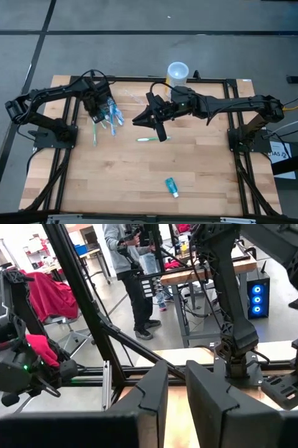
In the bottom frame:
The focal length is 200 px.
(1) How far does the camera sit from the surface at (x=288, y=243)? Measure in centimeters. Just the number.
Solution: 26.6
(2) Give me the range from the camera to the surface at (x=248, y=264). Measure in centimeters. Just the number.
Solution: 150.8
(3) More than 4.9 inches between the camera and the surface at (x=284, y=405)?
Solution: Yes
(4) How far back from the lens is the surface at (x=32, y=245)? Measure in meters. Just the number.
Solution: 4.210
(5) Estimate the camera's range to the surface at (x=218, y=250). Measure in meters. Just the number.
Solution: 0.385
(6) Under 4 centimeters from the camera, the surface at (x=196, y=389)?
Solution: No
